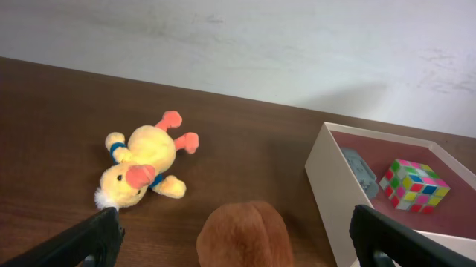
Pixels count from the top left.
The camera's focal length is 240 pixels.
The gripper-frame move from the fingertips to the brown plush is 0.4 centimetres right, 8.4 centimetres down and 6.1 centimetres forward.
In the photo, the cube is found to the right of the gripper.
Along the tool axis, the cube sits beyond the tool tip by 20.5 centimetres.
